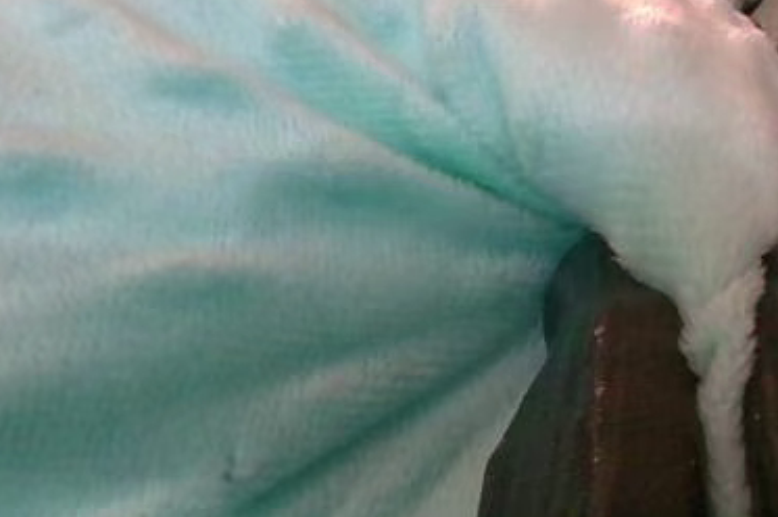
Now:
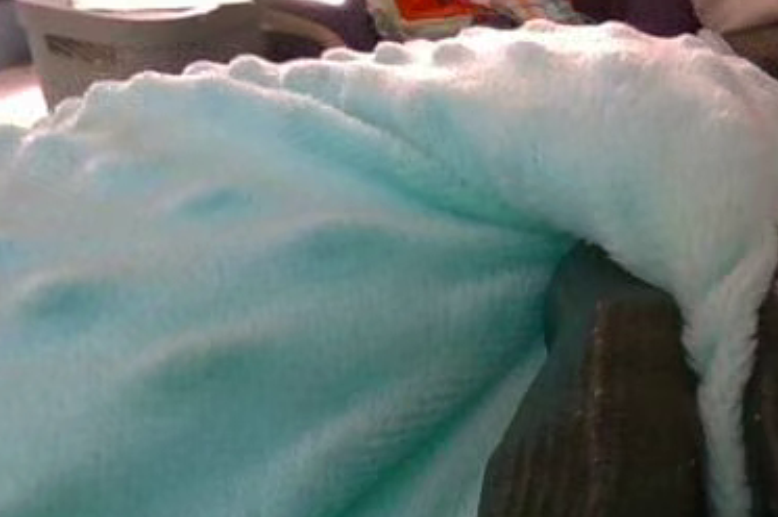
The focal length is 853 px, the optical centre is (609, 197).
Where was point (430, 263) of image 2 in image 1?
moved
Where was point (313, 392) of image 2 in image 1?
moved
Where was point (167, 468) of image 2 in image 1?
moved
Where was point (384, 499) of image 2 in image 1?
moved
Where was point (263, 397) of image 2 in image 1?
moved
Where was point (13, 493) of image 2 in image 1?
moved
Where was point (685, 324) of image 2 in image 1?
on the gripper
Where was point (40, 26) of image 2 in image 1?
out of view
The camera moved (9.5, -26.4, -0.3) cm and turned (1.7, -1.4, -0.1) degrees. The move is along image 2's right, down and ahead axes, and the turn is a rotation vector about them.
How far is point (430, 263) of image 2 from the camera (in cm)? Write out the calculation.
Match in image 1: it moved, so can't triangulate
Depth ≈ 10.1 cm
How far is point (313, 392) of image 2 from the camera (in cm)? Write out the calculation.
Match in image 1: it moved, so can't triangulate
Depth ≈ 8.9 cm
